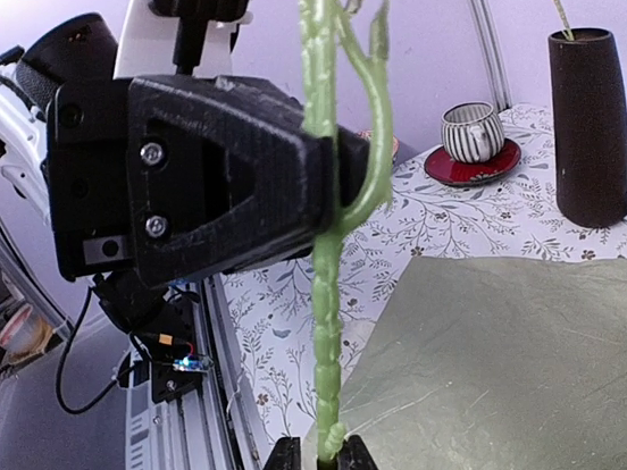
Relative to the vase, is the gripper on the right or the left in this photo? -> Left.
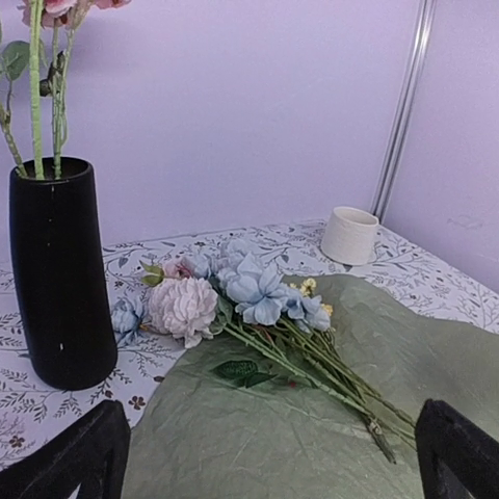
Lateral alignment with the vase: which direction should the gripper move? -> Left.
